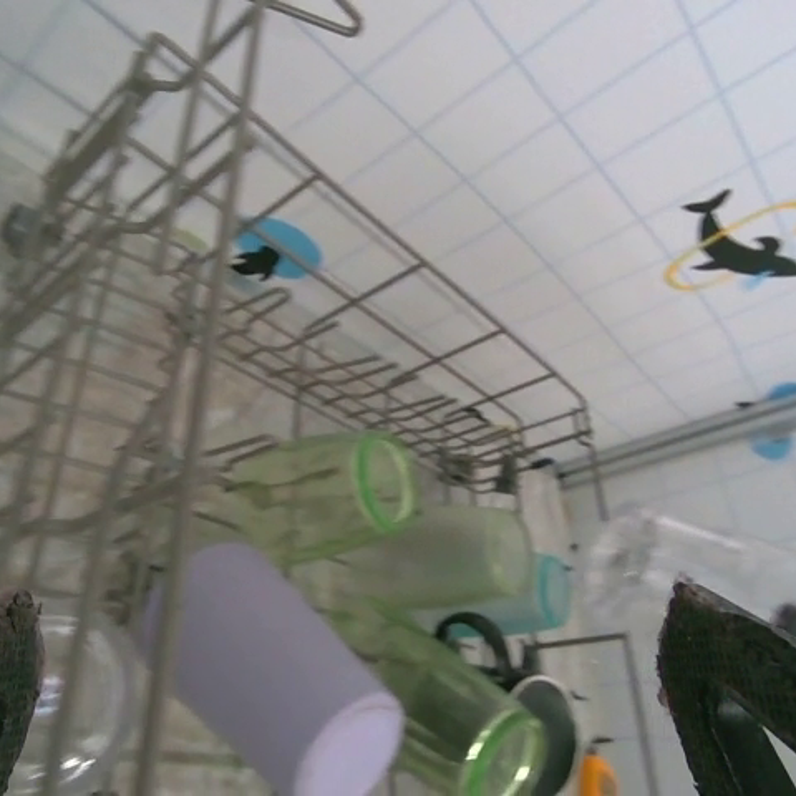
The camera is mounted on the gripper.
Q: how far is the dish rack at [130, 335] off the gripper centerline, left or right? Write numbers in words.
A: left by fifteen centimetres
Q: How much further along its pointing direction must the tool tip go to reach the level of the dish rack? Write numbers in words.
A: thirty-four centimetres
